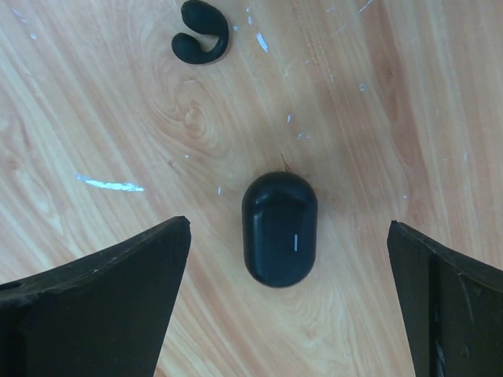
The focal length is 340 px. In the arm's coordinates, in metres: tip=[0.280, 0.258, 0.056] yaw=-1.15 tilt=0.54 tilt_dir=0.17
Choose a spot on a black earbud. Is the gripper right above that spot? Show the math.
Black earbud: at (205, 21)
Spot straight below the gripper: (283, 209)
Offset right in the image ≈ -0.031 m
Offset up in the image ≈ 0.086 m
Image right, in the arm's axes = (cos(yaw), sin(yaw)) = (cos(-1.15), sin(-1.15)) = (0.408, -0.913)
Image up, in the arm's axes = (-sin(yaw), cos(yaw)) = (0.913, 0.408)
Move = offset right × image right + offset up × image up = -0.031 × (0.408, -0.913) + 0.086 × (0.913, 0.408) = (0.066, 0.063) m
Goal = tip + move = (0.280, 0.258) + (0.066, 0.063) = (0.346, 0.321) m
Length of the move = √(0.066² + 0.063²) = 0.091 m
Lined up (within 0.02 m)? 0.091 ≥ 0.02, so no
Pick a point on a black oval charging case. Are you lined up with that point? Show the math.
Black oval charging case: at (280, 203)
Spot straight below the gripper: (283, 209)
Offset right in the image ≈ -0.002 m
Offset up in the image ≈ 0.003 m
Image right, in the arm's axes = (cos(yaw), sin(yaw)) = (cos(-1.15), sin(-1.15)) = (0.408, -0.913)
Image up, in the arm's axes = (-sin(yaw), cos(yaw)) = (0.913, 0.408)
Move = offset right × image right + offset up × image up = -0.002 × (0.408, -0.913) + 0.003 × (0.913, 0.408) = (0.002, 0.003) m
Goal = tip + move = (0.280, 0.258) + (0.002, 0.003) = (0.282, 0.261) m
Length of the move = √(0.002² + 0.003²) = 0.004 m
Lined up (within 0.02 m)? 0.004 < 0.02, so yes
